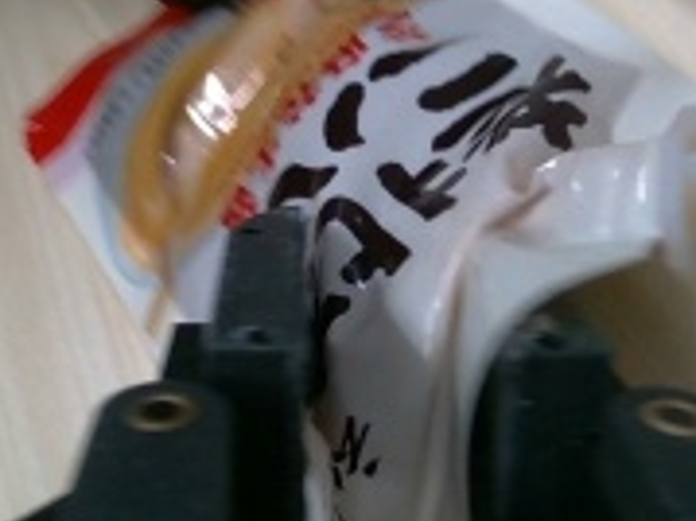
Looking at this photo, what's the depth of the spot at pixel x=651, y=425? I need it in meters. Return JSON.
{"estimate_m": 0.07}
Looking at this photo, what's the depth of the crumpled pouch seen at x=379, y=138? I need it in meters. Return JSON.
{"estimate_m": 0.11}
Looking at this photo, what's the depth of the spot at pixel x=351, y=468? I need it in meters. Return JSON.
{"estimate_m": 0.09}
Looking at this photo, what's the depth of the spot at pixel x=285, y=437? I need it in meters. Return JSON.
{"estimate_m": 0.07}
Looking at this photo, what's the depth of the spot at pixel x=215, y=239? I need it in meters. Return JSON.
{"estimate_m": 0.13}
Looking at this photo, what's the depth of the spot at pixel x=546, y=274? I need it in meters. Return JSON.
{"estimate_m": 0.08}
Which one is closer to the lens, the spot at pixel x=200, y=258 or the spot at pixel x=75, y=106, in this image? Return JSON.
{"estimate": "spot at pixel x=200, y=258"}
